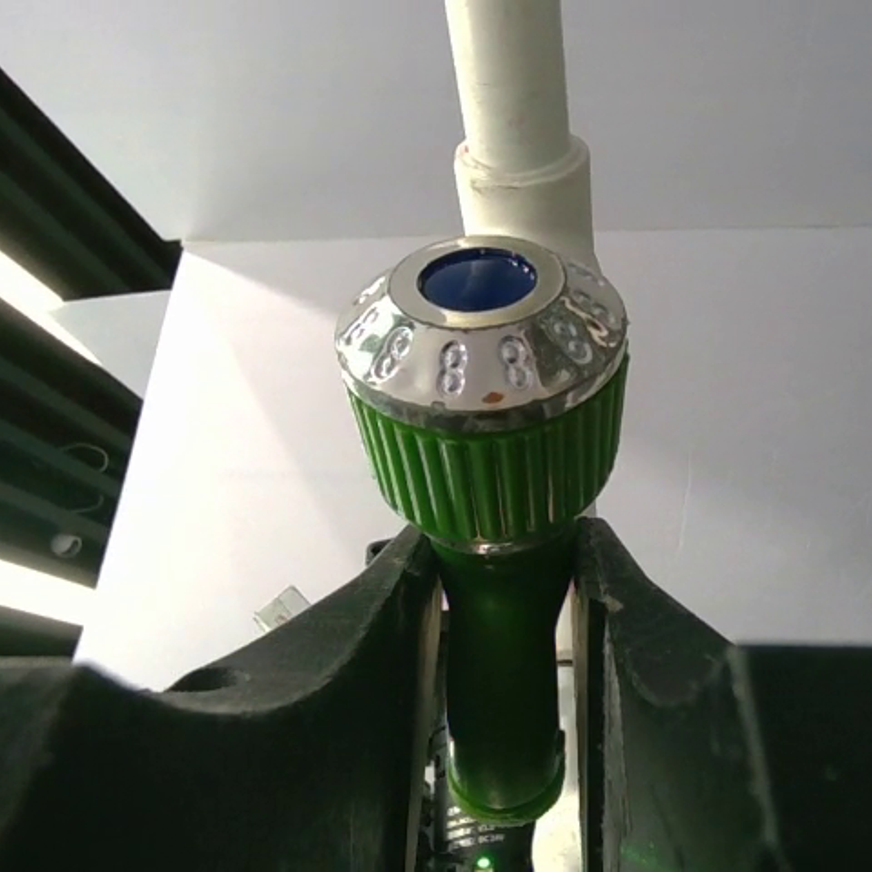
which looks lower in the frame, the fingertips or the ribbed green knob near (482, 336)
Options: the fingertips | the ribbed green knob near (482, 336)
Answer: the fingertips
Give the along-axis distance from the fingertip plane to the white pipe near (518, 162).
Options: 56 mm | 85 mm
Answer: 85 mm
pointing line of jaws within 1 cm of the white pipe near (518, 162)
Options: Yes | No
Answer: No
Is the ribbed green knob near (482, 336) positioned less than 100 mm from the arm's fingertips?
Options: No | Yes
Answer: Yes
